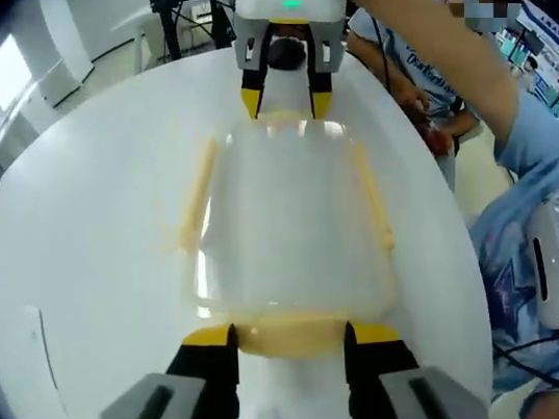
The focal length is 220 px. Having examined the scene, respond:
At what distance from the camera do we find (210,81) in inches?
11.17

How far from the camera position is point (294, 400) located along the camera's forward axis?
0.403 feet

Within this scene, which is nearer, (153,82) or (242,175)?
(242,175)

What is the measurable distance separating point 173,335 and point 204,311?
0.04 meters

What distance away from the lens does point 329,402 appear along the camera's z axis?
121mm

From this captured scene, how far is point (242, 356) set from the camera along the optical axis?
0.14 m

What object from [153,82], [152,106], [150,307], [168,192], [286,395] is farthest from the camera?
[153,82]

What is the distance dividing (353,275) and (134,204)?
0.733ft

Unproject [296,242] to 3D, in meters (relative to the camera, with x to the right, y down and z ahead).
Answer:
(0.014, 0.027, 0.179)

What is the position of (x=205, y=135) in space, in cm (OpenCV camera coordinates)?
(-8.4, -8.5, 23.2)

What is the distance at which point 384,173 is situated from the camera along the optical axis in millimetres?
211

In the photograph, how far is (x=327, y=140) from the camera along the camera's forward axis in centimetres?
22.7

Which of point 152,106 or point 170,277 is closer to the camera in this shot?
point 170,277

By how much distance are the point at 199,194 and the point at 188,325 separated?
0.383 ft

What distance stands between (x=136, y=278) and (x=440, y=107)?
2.796ft

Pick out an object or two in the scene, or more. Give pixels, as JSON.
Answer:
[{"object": "clear plastic storage box", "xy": [287, 219]}, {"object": "white table", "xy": [84, 235]}, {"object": "printed shirt", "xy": [423, 63]}, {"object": "blue shirt", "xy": [511, 239]}]

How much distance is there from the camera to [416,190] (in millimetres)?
203

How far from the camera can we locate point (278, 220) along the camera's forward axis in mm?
188
